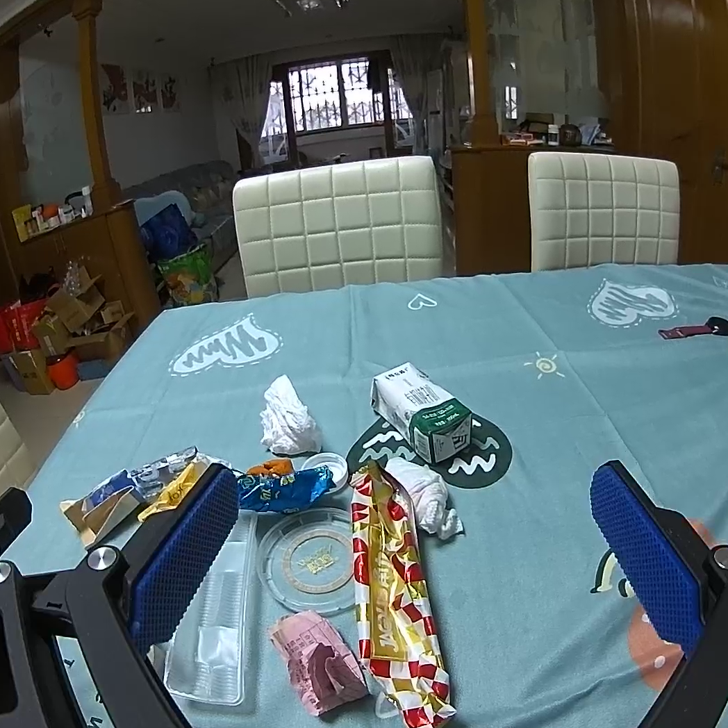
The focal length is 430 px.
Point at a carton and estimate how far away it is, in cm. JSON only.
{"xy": [420, 409], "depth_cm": 36.5}
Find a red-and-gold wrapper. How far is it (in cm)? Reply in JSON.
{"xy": [401, 654], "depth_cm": 21.0}
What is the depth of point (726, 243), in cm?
131.5
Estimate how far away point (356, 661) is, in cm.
21.2
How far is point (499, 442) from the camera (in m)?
0.381
